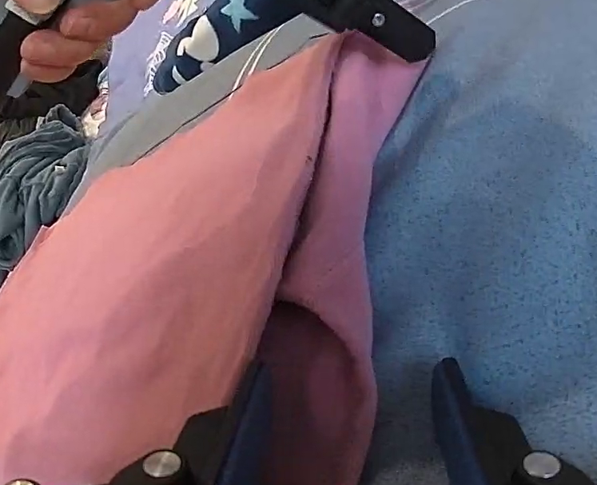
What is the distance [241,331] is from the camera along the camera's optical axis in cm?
13.7

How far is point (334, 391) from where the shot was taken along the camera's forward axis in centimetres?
13.1

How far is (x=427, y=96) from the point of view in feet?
0.690

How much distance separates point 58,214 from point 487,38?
39.67 inches

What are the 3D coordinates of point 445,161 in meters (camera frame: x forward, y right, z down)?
(0.175, 0.054, -0.030)

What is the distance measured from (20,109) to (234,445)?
5.004 feet

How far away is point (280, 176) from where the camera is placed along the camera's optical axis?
0.556 feet

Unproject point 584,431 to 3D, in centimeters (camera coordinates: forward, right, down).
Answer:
(8.9, 6.2, 4.2)

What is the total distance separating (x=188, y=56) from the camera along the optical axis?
1.976 ft

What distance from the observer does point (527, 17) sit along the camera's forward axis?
0.681 ft

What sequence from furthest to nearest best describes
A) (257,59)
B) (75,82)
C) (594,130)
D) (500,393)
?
(75,82), (257,59), (594,130), (500,393)

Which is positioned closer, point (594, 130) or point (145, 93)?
point (594, 130)

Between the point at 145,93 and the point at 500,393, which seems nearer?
the point at 500,393

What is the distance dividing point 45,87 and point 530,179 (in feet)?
4.802

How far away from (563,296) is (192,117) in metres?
0.369

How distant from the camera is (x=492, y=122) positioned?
0.173m

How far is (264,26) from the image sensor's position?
1.674 feet
